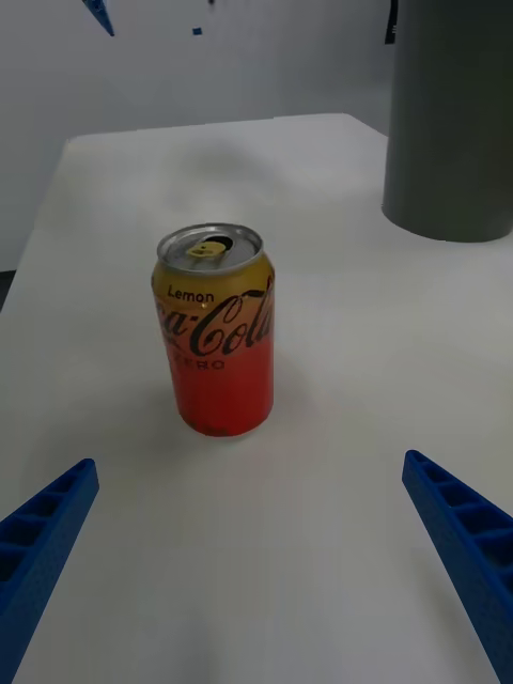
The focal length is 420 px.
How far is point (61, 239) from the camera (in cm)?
49.5
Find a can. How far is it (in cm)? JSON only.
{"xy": [216, 328], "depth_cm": 20.7}
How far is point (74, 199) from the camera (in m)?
0.592
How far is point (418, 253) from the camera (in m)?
0.452
